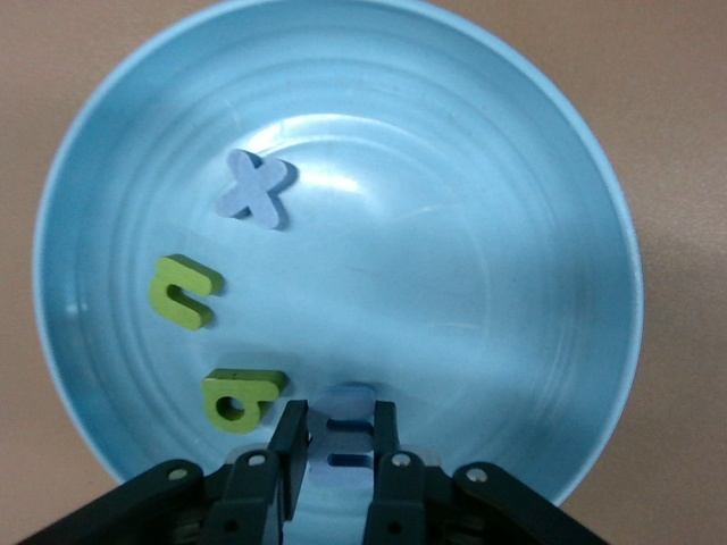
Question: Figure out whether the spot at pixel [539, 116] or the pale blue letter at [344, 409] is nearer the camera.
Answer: The spot at pixel [539, 116].

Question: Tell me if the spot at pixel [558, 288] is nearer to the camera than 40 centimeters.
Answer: Yep.

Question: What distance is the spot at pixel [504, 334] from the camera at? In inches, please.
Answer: 6.2 inches.

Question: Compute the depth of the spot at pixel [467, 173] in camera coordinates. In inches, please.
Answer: 5.8 inches.

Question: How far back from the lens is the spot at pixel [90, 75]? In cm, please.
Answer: 16.3 centimeters.

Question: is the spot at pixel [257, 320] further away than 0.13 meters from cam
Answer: Yep.

